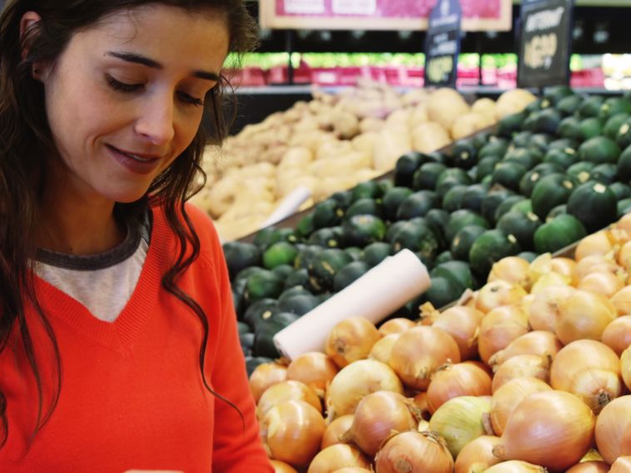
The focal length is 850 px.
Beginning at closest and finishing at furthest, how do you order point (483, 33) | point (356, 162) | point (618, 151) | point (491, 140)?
point (618, 151)
point (491, 140)
point (356, 162)
point (483, 33)

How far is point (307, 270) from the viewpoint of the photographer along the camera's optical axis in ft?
11.0

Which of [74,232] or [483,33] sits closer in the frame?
[74,232]

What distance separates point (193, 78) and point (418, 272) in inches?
68.3

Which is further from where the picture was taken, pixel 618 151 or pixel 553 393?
pixel 618 151

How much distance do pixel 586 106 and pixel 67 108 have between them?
137 inches

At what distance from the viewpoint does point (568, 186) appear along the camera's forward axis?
10.8ft

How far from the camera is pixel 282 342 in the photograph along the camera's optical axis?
2.61m

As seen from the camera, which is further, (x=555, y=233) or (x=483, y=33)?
(x=483, y=33)

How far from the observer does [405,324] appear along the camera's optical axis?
8.43ft

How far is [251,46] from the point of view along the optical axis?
4.70ft

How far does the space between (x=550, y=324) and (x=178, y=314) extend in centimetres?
107

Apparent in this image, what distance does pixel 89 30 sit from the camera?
113 cm

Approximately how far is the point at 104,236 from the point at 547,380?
1045 mm

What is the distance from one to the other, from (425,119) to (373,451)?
399 cm

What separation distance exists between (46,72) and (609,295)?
1574 millimetres

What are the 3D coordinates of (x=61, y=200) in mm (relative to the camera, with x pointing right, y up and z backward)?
(-387, 55, -1304)

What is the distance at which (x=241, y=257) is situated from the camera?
12.4ft

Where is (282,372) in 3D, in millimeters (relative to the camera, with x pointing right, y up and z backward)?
(-96, -397, -2496)

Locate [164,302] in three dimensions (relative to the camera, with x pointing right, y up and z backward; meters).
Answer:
(-0.24, -0.11, -1.39)

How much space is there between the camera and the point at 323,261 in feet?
10.8

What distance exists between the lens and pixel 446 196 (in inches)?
147

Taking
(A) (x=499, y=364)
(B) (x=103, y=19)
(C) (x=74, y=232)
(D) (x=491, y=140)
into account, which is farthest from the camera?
(D) (x=491, y=140)
